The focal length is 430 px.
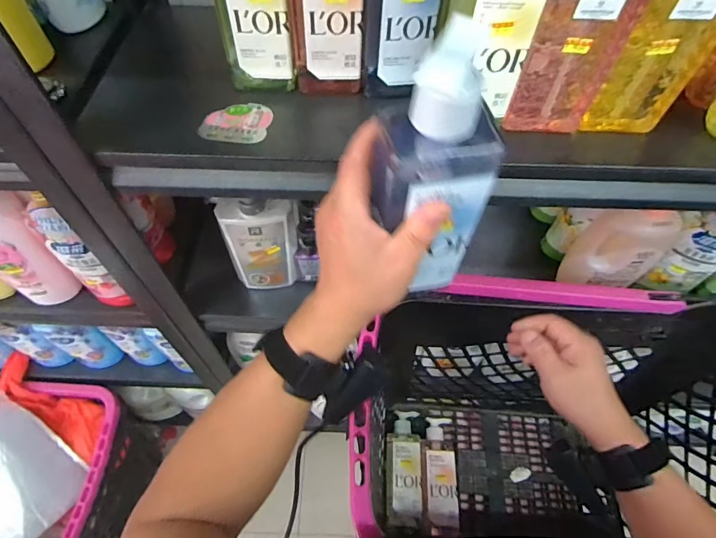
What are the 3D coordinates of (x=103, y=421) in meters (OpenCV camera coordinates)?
(-0.608, 0.362, 1.011)

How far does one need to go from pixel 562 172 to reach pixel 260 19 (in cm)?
33.1

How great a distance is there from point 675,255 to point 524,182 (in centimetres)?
37.1

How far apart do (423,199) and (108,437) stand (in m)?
1.068

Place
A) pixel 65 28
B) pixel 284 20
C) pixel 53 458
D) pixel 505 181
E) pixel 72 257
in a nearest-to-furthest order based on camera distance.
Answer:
1. pixel 284 20
2. pixel 505 181
3. pixel 65 28
4. pixel 72 257
5. pixel 53 458

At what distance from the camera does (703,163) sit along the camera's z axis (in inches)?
18.11

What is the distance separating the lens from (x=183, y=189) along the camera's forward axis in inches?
17.84

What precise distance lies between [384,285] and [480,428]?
80.0 centimetres

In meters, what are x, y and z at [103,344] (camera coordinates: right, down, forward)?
(-0.599, 0.178, 0.997)

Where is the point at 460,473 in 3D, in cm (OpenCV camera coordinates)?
(22.1, 44.2, 93.4)

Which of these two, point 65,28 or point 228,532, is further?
point 65,28

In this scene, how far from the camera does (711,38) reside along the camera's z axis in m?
0.377

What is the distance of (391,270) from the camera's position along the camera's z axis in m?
0.299

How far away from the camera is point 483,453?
3.119ft

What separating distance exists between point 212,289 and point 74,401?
2.142 ft

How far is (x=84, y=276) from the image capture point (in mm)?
652

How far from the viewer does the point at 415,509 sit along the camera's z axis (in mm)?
851

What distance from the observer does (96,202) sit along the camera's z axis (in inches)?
18.38

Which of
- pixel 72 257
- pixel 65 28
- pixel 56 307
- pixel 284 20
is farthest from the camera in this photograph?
pixel 56 307

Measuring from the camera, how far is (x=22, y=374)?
1.057m

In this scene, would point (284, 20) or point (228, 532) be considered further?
point (284, 20)

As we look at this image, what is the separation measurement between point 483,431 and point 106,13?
3.351 feet

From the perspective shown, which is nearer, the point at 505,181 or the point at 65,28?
the point at 505,181
